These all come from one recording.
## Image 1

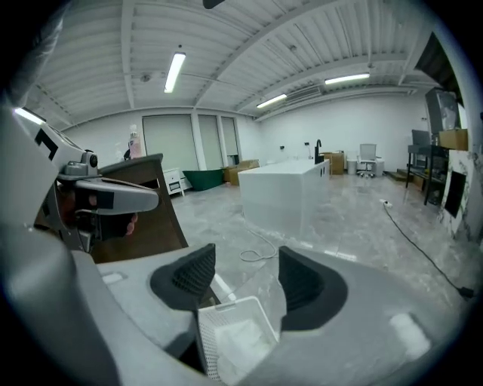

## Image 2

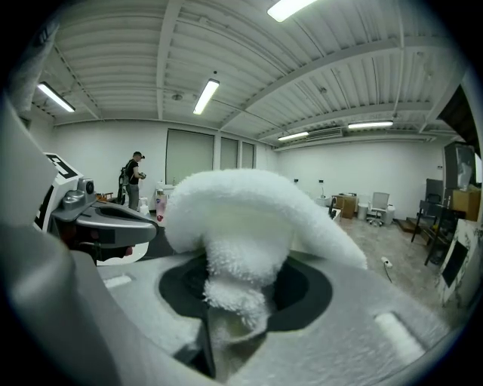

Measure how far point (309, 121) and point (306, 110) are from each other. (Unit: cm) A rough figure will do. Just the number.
42

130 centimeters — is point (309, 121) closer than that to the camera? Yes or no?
no

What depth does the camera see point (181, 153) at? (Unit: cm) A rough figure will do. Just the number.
340

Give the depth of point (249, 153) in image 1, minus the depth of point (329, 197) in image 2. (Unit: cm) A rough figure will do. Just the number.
141

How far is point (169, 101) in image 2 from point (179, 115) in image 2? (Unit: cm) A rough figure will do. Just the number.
76

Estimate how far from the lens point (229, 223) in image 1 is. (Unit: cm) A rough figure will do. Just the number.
140

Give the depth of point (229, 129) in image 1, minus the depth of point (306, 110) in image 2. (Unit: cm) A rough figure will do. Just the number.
208

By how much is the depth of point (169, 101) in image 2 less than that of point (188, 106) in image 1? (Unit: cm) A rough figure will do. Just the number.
98

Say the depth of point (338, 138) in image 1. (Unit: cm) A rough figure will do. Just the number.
315

